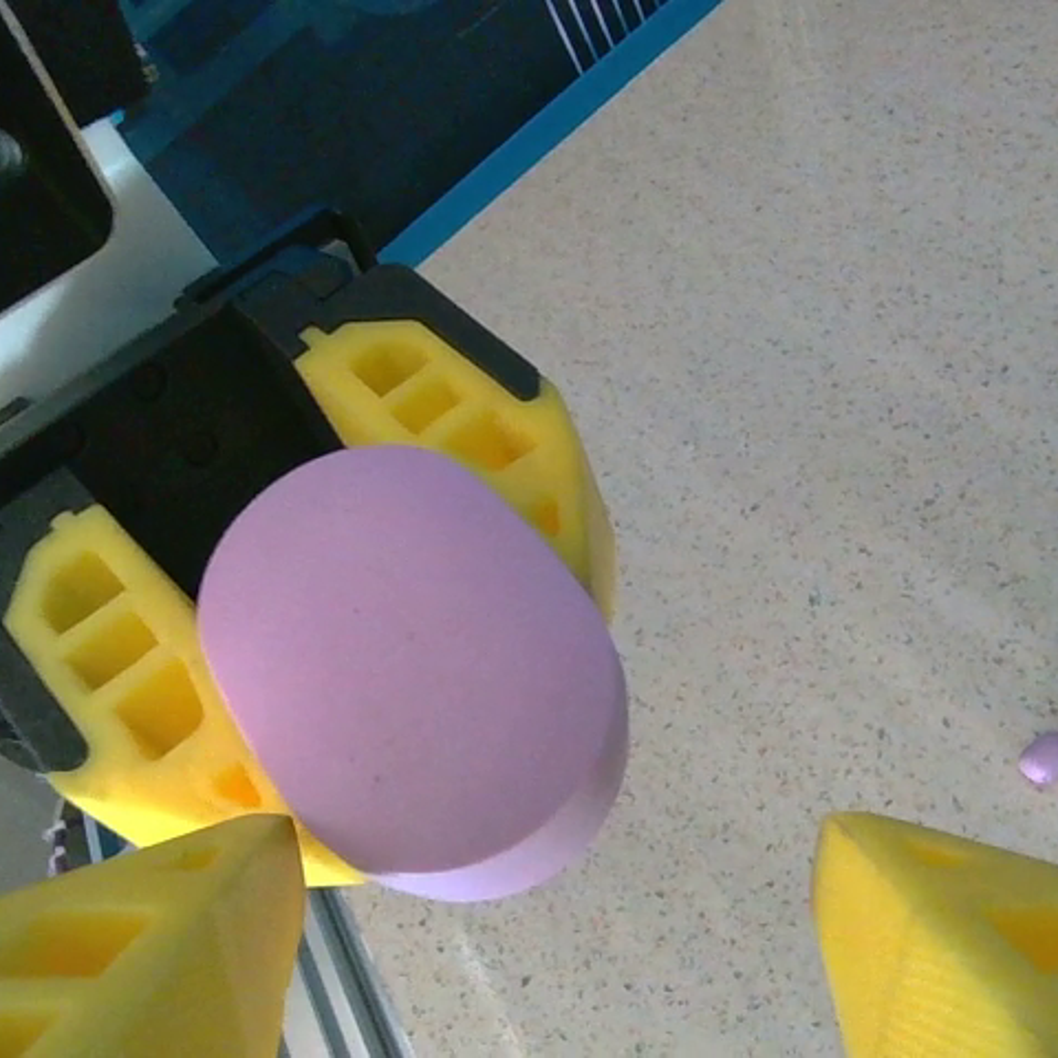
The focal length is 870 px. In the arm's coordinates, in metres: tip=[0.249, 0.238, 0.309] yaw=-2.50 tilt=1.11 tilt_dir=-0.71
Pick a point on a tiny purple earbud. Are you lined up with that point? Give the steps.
Tiny purple earbud: at (1052, 759)
Where the gripper would land if lowered straight down: (556, 858)
Error right in the image ≈ 0.085 m
Error up in the image ≈ 0.092 m
Image right, in the arm's axes = (cos(yaw), sin(yaw)) = (cos(-2.50), sin(-2.50)) = (-0.801, -0.598)
Image up, in the arm's axes = (-sin(yaw), cos(yaw)) = (0.598, -0.801)
Move = error right × image right + error up × image up = 0.085 × (-0.801, -0.598) + 0.092 × (0.598, -0.801) = (-0.013, -0.125) m
New position = tip + move = (0.249, 0.238) + (-0.013, -0.125) = (0.236, 0.113) m
Distance to move = √((-0.013)² + (-0.125)²) = 0.126 m
Lined up (within 0.02 m)? 0.126 ≥ 0.02, so no
